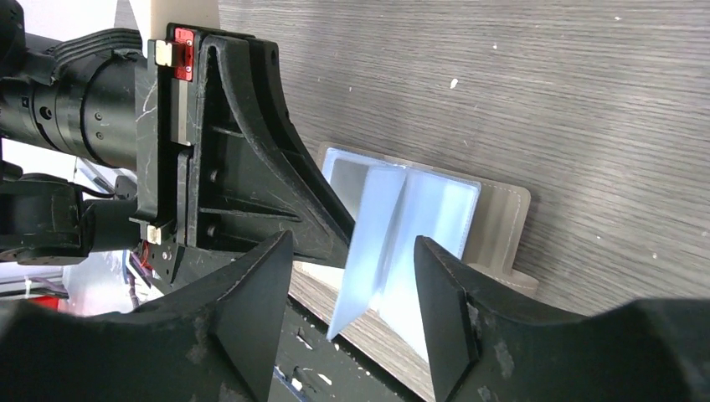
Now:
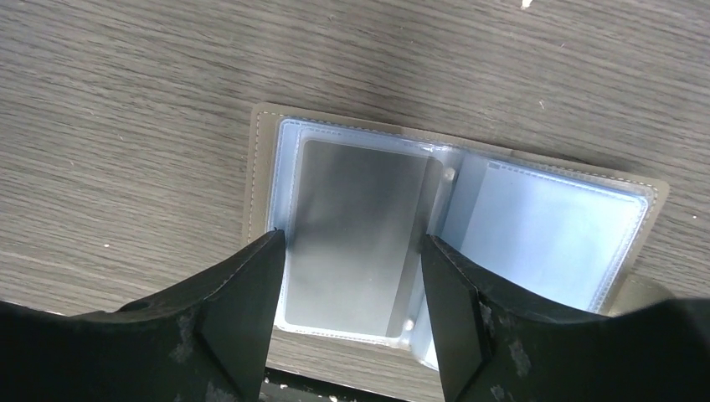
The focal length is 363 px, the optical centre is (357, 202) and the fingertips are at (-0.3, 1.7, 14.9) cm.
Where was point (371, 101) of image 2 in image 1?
[374, 142]
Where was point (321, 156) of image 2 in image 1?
[341, 167]
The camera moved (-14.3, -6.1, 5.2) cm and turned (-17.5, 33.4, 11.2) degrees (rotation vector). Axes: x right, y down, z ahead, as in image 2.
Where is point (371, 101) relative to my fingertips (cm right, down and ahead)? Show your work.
Match in image 1: (374, 142)
Lens distortion: small
With the camera's turn undone = (374, 142) rotated by (17.5, -33.4, -11.2) degrees = (97, 14)
Shift in x = 97 - 371 = -274 px
Pixels from centre = 97 - 357 = -260 px
Depth = (focal length · move right - pixels from centre · move ahead) / shift = (363 · (-14.3) - (-260) · 5.2) / (-274) = (-5190.9 - (-1352)) / (-274) = -3838.9 / (-274) = 14.0 cm
Right of the camera = (x - centre x) · depth / focal length = (371 - 357) · 14.0 / 363 = 0.5 cm
Down from the camera = (y - centre y) · depth / focal length = (101 - 202) · 14.0 / 363 = -3.9 cm
Offset = (right, down, depth) - fingertips = (0.5, -3.9, 14.0) - (-0.3, 1.7, 14.9) = (0.8, -5.6, -0.9) cm
Between the fingers? no
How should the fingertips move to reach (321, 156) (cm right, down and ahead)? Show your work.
Match in image 1: (341, 167)
Lens distortion: small
With the camera's turn undone = (341, 167) rotated by (17.5, -33.4, -11.2) degrees = (55, 51)
Shift in x = 55 - 321 = -266 px
Pixels from centre = 55 - 357 = -302 px
Depth = (focal length · move right - pixels from centre · move ahead) / shift = (363 · (-14.3) - (-302) · 5.2) / (-266) = (-5190.9 - (-1570.4)) / (-266) = -3620.5 / (-266) = 13.6 cm
Right of the camera = (x - centre x) · depth / focal length = (321 - 357) · 13.6 / 363 = -1.3 cm
Down from the camera = (y - centre y) · depth / focal length = (156 - 202) · 13.6 / 363 = -1.7 cm
Offset = (right, down, depth) - fingertips = (-1.3, -1.7, 13.6) - (-0.3, 1.7, 14.9) = (-1.0, -3.4, -1.3) cm
Between the fingers? no
